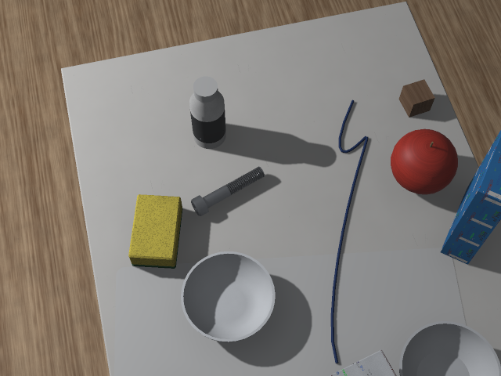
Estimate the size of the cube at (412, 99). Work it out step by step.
Physical size ≈ 4.2 cm
Edges: (401, 103), (431, 93)
Size in the image = √((431 − 401)² + (103 − 93)²) = 32 px
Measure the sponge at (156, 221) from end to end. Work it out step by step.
Physical size ≈ 8.8 cm
Edges: (151, 266), (159, 196)
Size in the image = √((159 − 151)² + (266 − 196)²) = 70 px
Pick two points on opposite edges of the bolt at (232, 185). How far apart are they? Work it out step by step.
Physical size ≈ 10.4 cm
Edges: (194, 209), (261, 169)
Size in the image = √((261 − 194)² + (209 − 169)²) = 78 px
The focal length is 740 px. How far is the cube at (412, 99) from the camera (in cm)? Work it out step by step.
Depth = focal length × physical size ÷ size in the image = 740 × 4.2 ÷ 32 = 97.1 cm
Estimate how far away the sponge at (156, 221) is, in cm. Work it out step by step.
Depth = focal length × physical size ÷ size in the image = 740 × 8.8 ÷ 70 = 93.0 cm
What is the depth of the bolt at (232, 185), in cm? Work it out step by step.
Depth = focal length × physical size ÷ size in the image = 740 × 10.4 ÷ 78 = 98.7 cm
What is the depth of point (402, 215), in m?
0.959
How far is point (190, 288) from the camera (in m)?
0.892
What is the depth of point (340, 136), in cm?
100.8
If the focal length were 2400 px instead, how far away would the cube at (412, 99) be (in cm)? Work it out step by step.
Depth = focal length × physical size ÷ size in the image = 2400 × 4.2 ÷ 32 = 315.0 cm
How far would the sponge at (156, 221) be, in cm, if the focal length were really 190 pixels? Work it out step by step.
Depth = focal length × physical size ÷ size in the image = 190 × 8.8 ÷ 70 = 23.9 cm
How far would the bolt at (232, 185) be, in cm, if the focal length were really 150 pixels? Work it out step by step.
Depth = focal length × physical size ÷ size in the image = 150 × 10.4 ÷ 78 = 20.0 cm
